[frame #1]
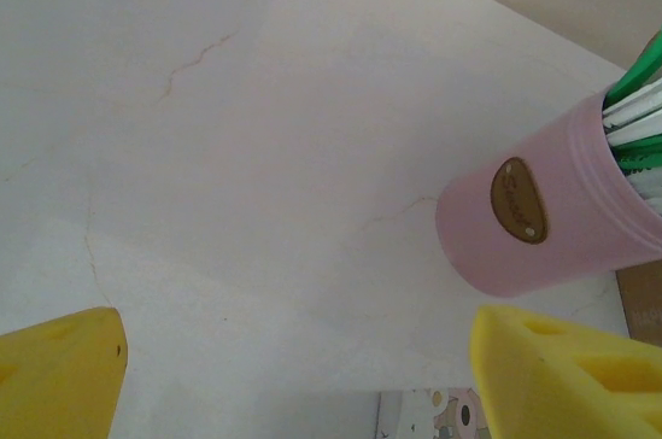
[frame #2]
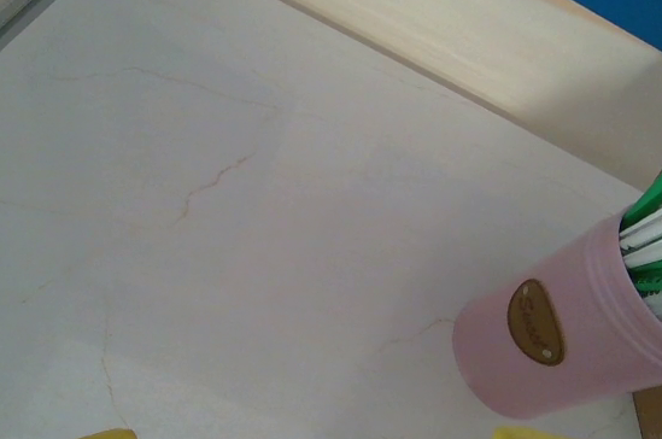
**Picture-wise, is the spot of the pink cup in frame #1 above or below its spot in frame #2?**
Above.

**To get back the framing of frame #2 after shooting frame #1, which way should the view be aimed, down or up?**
Up.

